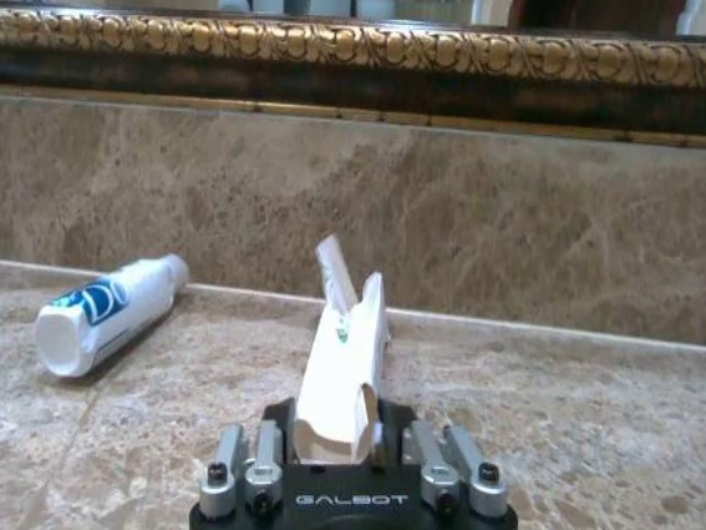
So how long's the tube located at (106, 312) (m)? 0.126
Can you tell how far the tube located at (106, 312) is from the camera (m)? 0.253
